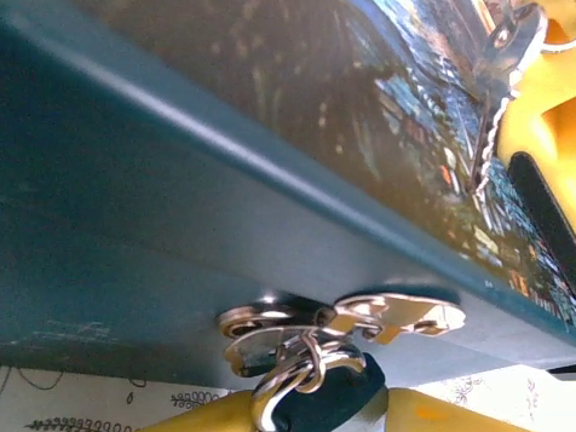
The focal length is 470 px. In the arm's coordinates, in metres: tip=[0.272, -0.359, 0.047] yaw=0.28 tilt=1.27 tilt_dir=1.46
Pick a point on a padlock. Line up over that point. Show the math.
Padlock: pixel (318, 416)
Where the gripper would land: (325, 410)
Offset right in the picture ~ -0.010 m
Offset up in the picture ~ -0.005 m
Picture right, in the arm's axes = (cos(yaw), sin(yaw)) = (cos(0.28), sin(0.28)) = (0.961, 0.276)
Picture up, in the arm's axes = (-sin(yaw), cos(yaw)) = (-0.276, 0.961)
Move = offset right * picture right + offset up * picture up = -0.010 * (0.961, 0.276) + (-0.005) * (-0.276, 0.961) = (-0.008, -0.008) m
Goal = tip + move = (0.272, -0.359) + (-0.008, -0.008) = (0.264, -0.367) m
Length of the move = sqrt((-0.008)**2 + (-0.008)**2) = 0.011 m
Lined up already (within 0.02 m)? 0.011 < 0.02, so yes
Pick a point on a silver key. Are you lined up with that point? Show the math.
Silver key: pixel (505, 62)
Where the gripper would land: (325, 410)
Offset right in the picture ~ -0.021 m (measured in the arm's xy plane; from this camera angle, the point appears right of the landing spot)
Offset up in the picture ~ 0.039 m
Picture right, in the arm's axes = (cos(yaw), sin(yaw)) = (cos(0.28), sin(0.28)) = (0.961, 0.276)
Picture up, in the arm's axes = (-sin(yaw), cos(yaw)) = (-0.276, 0.961)
Move = offset right * picture right + offset up * picture up = -0.021 * (0.961, 0.276) + 0.039 * (-0.276, 0.961) = (-0.031, 0.032) m
Goal = tip + move = (0.272, -0.359) + (-0.031, 0.032) = (0.241, -0.327) m
Length of the move = sqrt((-0.031)**2 + 0.032**2) = 0.045 m
Lined up (within 0.02 m)? 0.045 >= 0.02, so no
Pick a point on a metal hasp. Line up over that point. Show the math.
Metal hasp: pixel (343, 321)
Where the gripper would land: (325, 410)
Offset right in the picture ~ -0.026 m (measured in the arm's xy plane; from this camera angle, the point appears right of the landing spot)
Offset up in the picture ~ 0.002 m
Picture right, in the arm's axes = (cos(yaw), sin(yaw)) = (cos(0.28), sin(0.28)) = (0.961, 0.276)
Picture up, in the arm's axes = (-sin(yaw), cos(yaw)) = (-0.276, 0.961)
Move = offset right * picture right + offset up * picture up = -0.026 * (0.961, 0.276) + 0.002 * (-0.276, 0.961) = (-0.026, -0.005) m
Goal = tip + move = (0.272, -0.359) + (-0.026, -0.005) = (0.246, -0.364) m
Length of the move = sqrt((-0.026)**2 + (-0.005)**2) = 0.026 m
Lined up already (within 0.02 m)? 0.026 >= 0.02, so no
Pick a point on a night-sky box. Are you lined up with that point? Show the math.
Night-sky box: pixel (229, 128)
Where the gripper would land: (325, 410)
Offset right in the picture ~ -0.060 m
Offset up in the picture ~ 0.001 m
Picture right, in the arm's axes = (cos(yaw), sin(yaw)) = (cos(0.28), sin(0.28)) = (0.961, 0.276)
Picture up, in the arm's axes = (-sin(yaw), cos(yaw)) = (-0.276, 0.961)
Move = offset right * picture right + offset up * picture up = -0.060 * (0.961, 0.276) + 0.001 * (-0.276, 0.961) = (-0.058, -0.016) m
Goal = tip + move = (0.272, -0.359) + (-0.058, -0.016) = (0.214, -0.375) m
Length of the move = sqrt((-0.058)**2 + (-0.016)**2) = 0.060 m
Lined up (within 0.02 m)? 0.060 >= 0.02, so no
